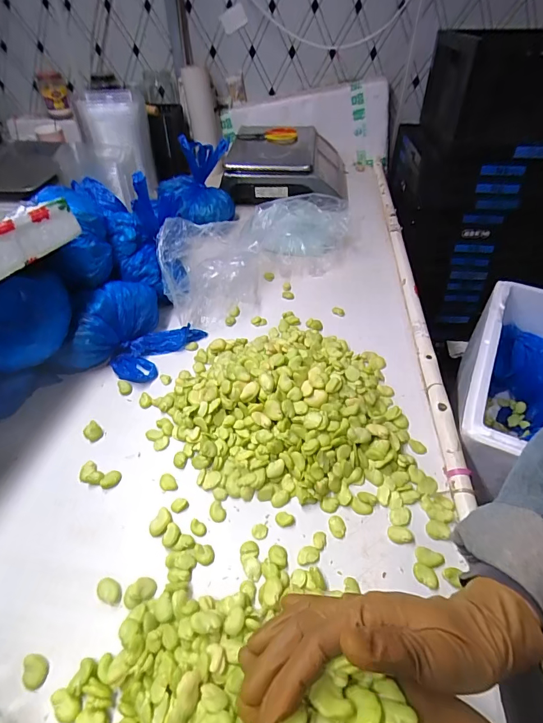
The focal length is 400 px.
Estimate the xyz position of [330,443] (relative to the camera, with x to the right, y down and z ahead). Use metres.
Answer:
(0.080, 0.111, 0.539)

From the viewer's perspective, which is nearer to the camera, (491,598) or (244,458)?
(491,598)

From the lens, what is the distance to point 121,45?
1.01 m

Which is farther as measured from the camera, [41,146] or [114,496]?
[41,146]

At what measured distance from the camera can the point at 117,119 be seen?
2.987 ft

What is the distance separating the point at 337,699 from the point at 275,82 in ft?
4.18

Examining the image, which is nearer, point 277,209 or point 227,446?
point 227,446

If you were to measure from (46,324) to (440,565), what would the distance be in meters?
0.59

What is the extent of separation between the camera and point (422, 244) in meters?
1.25

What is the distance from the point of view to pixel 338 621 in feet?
0.76

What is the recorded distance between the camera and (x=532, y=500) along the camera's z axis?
0.31 metres

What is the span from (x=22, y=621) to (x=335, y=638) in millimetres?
380

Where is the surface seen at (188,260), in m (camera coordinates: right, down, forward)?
(-0.150, -0.181, 0.720)

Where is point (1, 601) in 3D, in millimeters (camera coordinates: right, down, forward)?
(-295, 263, 439)

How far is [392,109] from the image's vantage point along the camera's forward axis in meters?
1.26

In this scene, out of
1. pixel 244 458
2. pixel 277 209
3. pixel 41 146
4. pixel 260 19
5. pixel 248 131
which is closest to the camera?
pixel 244 458

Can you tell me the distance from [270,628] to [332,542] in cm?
23.2

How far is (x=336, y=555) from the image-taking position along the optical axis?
1.530ft

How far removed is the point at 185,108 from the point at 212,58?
5.58 inches

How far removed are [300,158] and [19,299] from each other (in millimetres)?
840

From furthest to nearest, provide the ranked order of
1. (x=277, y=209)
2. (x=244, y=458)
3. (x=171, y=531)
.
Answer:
(x=277, y=209) > (x=244, y=458) > (x=171, y=531)

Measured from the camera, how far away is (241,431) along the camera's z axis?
0.57m

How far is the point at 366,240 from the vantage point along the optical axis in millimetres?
938
